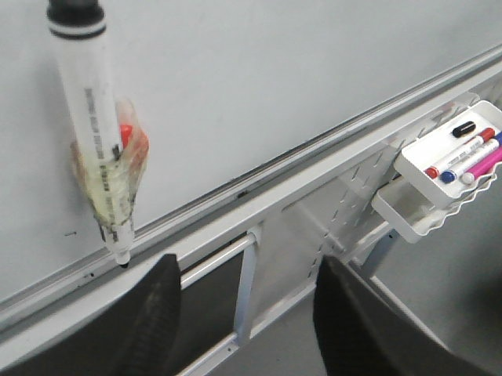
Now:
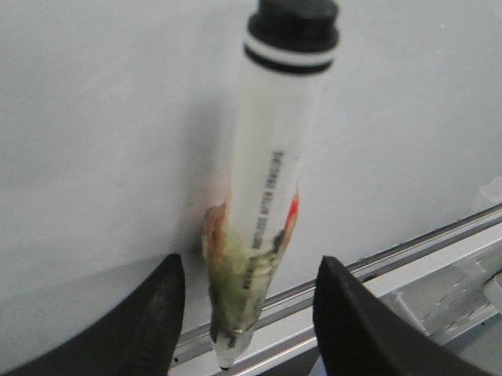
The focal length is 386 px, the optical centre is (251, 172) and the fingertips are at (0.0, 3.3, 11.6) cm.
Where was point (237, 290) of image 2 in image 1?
[101, 193]
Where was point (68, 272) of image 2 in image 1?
out of view
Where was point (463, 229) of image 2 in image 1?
[313, 147]
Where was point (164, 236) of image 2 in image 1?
[47, 169]
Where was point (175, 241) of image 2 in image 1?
[57, 172]
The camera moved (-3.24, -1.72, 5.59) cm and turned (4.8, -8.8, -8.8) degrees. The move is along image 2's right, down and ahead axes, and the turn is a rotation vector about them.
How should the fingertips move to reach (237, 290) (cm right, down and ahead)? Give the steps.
In image 1: (101, 193)
Lens distortion: small
Without the rotation = (101, 193) rotated by (-4.8, 8.8, 8.8) degrees = (161, 206)
Parallax in y = 206 − 290 = -84 px
Pixels from centre = 206 − 172 = 34 px
Depth = (focal length × move down − pixels from centre × move ahead) ÷ parallax = (386 × (-1.72) − 34 × 5.59) ÷ (-84) = (-663.92 − 190.06) ÷ (-84) = -853.98 ÷ (-84) = 10.2 cm
Right of the camera = (x − centre x) × depth ÷ focal length = (237 − 251) × 10.2 ÷ 386 = -0.4 cm
Down from the camera = (y − centre y) × depth ÷ focal length = (290 − 172) × 10.2 ÷ 386 = 3.1 cm
From the fingertips = (right, down, depth) − fingertips = (-0.4, 3.1, 10.2) − (0.0, 3.3, 11.6) = (-0.4, -0.2, -1.4) cm
Would closing now pinch that exact spot? yes
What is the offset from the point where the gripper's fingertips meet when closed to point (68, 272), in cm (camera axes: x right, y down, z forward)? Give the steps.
In image 1: out of view, so can't triangulate
Estimated depth ≈ 10.7 cm
Right of the camera = (x − centre x) × depth ÷ focal length = (68 − 251) × 10.7 ÷ 386 = -5.1 cm
Down from the camera = (y − centre y) × depth ÷ focal length = (272 − 172) × 10.7 ÷ 386 = 2.8 cm
From the fingertips = (right, down, depth) − fingertips = (-5.1, 2.8, 10.7) − (0.0, 3.3, 11.6) = (-5.1, -0.5, -0.9) cm
Would closing now pinch that exact spot? no
